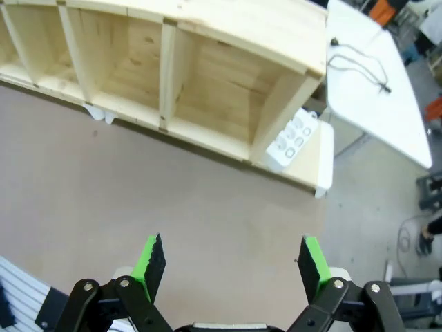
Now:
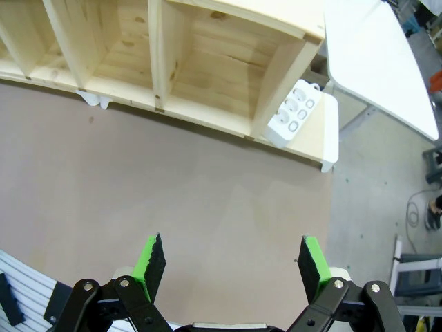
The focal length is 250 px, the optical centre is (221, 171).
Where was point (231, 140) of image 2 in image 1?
[229, 162]
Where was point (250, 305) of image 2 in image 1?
[240, 322]
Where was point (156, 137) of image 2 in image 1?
[158, 155]
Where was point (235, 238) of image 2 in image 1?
[229, 258]
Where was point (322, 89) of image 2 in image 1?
[319, 116]
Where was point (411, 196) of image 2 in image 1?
[403, 221]
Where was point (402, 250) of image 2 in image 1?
[392, 274]
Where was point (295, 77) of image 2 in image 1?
[295, 108]
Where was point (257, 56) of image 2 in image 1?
[259, 84]
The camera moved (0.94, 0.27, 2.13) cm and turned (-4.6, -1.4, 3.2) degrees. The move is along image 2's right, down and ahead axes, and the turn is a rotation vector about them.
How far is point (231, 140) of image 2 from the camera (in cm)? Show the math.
Same point in image 1: (229, 162)
Lens distortion: small
Without the rotation = (229, 162) rotated by (4.6, 1.4, -3.2) degrees = (234, 141)
Shift in x = 234 - 231 = 3 px, too small to triangulate
Depth ~ 56.1 cm
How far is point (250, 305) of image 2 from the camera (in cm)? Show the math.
Same point in image 1: (240, 322)
Lens distortion: too large to triangulate
Depth ~ 45.2 cm
